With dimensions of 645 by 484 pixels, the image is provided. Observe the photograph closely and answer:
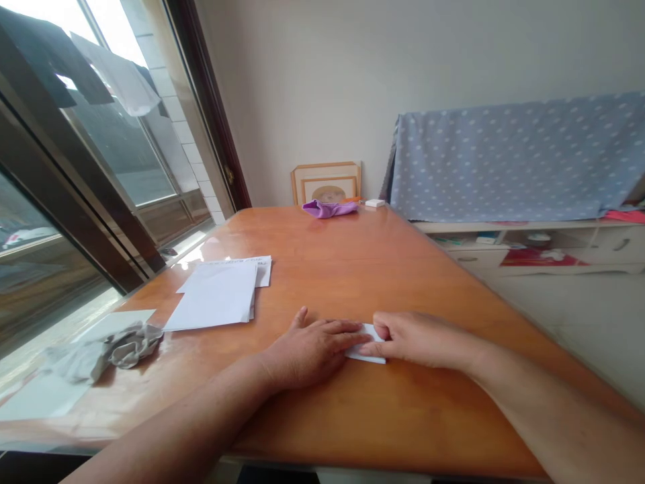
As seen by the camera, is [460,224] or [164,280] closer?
[164,280]

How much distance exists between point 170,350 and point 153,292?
0.800ft

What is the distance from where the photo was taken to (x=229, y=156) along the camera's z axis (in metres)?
1.215

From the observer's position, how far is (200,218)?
3399 millimetres

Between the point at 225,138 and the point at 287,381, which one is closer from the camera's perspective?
the point at 287,381

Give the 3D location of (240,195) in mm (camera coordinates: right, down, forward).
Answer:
(-539, -401, 1352)

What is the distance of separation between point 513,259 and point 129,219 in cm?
233.3

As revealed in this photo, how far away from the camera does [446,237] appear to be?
1.587 m

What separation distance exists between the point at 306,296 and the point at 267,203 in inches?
54.50

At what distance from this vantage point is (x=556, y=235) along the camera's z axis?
6.197 feet

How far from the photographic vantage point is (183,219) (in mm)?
3229

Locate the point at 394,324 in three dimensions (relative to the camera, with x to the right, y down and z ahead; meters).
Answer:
(0.095, 0.150, 0.297)

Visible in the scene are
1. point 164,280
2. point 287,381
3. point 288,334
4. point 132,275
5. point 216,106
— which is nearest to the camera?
point 287,381

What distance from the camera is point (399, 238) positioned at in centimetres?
72.5

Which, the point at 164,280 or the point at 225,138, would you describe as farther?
the point at 225,138

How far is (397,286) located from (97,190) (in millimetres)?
803

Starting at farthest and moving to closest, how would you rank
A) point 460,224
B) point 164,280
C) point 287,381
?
point 460,224, point 164,280, point 287,381

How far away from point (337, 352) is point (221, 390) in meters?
0.149

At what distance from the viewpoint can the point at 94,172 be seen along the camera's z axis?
0.500m

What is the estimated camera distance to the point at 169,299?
453 millimetres

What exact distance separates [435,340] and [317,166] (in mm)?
1484

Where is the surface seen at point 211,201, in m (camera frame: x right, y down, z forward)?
(-0.773, -0.372, 1.426)

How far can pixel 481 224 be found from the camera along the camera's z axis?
1523mm
